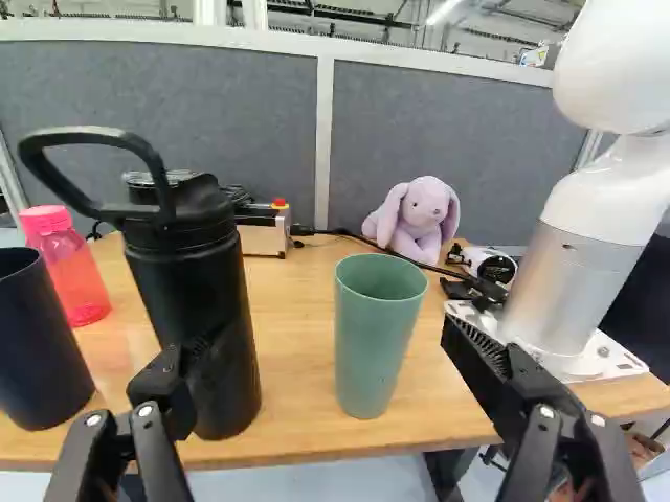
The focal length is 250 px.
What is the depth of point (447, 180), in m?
0.78
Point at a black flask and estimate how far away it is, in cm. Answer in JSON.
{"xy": [182, 241], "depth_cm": 15.3}
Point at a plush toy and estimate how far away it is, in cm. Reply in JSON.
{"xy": [417, 217], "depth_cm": 58.2}
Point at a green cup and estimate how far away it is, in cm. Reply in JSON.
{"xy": [380, 288], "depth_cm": 28.2}
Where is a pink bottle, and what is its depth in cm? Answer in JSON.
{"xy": [77, 305], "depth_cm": 34.5}
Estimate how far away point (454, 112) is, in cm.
70.1
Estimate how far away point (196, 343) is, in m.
0.14
